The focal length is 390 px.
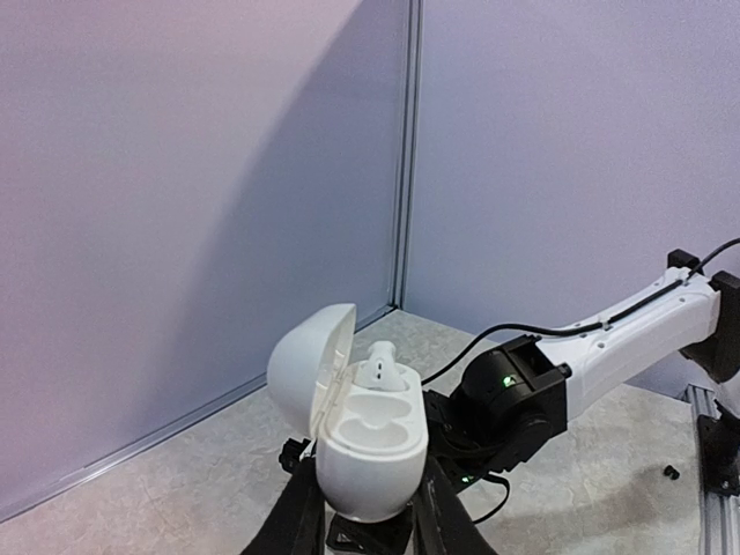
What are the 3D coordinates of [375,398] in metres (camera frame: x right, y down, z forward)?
(0.002, 0.029, 0.087)

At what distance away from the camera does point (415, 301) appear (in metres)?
0.989

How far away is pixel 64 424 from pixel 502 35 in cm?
101.1

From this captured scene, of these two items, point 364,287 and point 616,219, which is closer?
point 616,219

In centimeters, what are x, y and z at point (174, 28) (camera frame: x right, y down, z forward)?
(-24.3, -30.7, 39.0)

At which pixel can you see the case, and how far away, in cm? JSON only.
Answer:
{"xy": [368, 445], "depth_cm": 7.2}

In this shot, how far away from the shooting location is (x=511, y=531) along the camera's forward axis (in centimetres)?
37.2

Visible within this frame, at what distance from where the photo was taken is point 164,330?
498 millimetres

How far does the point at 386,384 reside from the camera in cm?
9.2

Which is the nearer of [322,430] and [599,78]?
[322,430]

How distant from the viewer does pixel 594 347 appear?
10.30 inches

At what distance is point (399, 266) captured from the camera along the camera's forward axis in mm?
973

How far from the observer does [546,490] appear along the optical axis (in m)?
0.427

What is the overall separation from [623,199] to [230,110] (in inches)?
27.55

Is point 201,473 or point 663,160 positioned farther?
point 663,160

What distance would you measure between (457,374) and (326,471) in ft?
2.155

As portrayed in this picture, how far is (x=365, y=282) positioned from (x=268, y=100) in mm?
469

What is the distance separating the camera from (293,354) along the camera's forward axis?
3.25 inches
